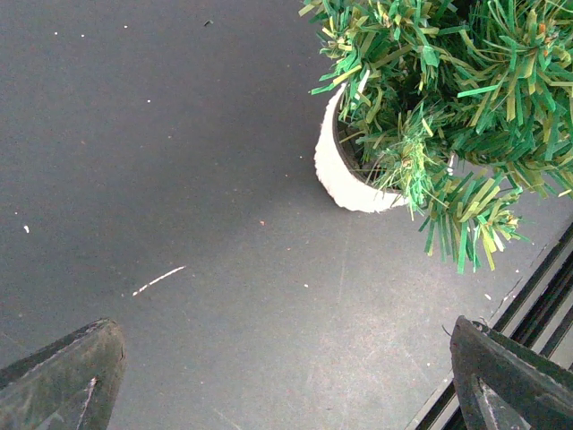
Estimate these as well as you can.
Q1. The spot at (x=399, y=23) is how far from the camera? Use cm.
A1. That's 11.4 cm.

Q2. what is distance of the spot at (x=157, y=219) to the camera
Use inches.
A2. Around 10.9 in.

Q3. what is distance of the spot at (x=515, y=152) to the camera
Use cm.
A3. Somewhere near 16.4 cm.

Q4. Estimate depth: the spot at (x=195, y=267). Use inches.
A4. I'd say 10.8 in.

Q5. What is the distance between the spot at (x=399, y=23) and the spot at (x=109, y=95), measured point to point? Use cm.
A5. Estimated: 25.8 cm.

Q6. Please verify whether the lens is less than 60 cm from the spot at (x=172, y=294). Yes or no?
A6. Yes

